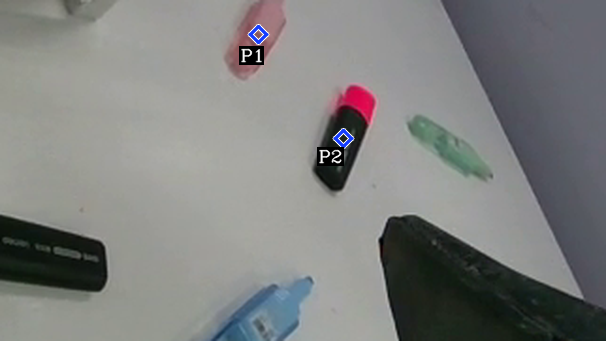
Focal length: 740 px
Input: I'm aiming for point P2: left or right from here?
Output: Right.
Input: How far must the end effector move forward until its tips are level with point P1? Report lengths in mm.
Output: Roughly 296 millimeters.
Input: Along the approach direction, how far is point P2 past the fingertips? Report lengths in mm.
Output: Roughly 245 millimeters.
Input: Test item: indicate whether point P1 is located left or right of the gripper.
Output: Right.
